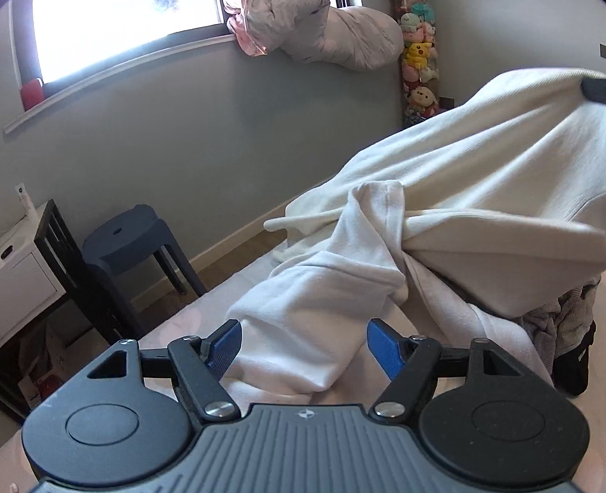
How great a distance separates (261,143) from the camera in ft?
4.10

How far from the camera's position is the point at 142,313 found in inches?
43.38

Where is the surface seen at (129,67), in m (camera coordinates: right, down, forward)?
(-0.612, -0.635, 0.738)

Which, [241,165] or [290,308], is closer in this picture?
[290,308]

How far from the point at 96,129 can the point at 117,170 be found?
17.8cm

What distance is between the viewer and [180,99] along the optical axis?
0.92 meters

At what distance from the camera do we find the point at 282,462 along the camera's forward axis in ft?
0.14

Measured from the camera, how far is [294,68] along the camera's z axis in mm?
1182

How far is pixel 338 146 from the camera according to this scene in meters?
1.60

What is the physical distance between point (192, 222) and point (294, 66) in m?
0.86

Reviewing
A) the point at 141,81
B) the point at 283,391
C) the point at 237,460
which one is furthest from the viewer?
the point at 141,81

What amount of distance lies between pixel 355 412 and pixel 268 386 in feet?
0.37

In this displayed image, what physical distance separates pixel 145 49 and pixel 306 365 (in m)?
1.18

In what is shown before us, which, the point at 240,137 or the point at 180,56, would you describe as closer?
the point at 180,56

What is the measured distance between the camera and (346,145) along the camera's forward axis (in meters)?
1.64

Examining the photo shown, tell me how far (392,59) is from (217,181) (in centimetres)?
123.6

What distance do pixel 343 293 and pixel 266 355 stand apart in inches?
2.55

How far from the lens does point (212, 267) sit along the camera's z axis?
1285 mm

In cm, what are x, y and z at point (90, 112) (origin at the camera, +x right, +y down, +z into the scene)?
(-72.6, -46.5, 71.1)

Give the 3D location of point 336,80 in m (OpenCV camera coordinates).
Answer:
(0.180, -0.901, 1.379)

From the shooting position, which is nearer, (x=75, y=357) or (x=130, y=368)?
(x=130, y=368)

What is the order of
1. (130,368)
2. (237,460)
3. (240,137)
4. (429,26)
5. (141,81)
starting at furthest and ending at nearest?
1. (429,26)
2. (240,137)
3. (141,81)
4. (130,368)
5. (237,460)

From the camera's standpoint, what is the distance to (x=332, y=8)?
3.712ft
